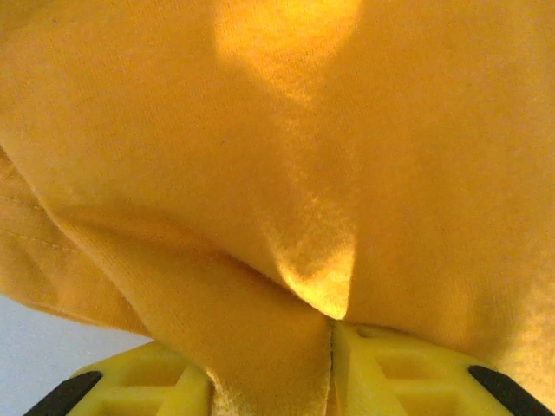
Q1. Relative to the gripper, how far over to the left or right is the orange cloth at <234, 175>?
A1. 12 millimetres to the left

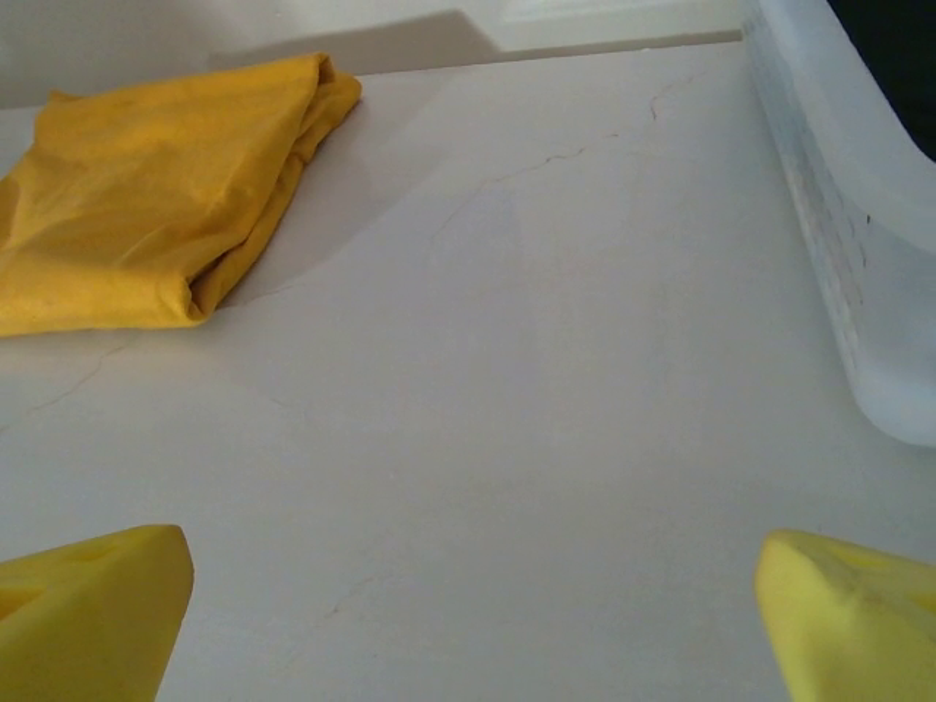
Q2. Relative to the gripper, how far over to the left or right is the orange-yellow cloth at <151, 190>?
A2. 172 millimetres to the left

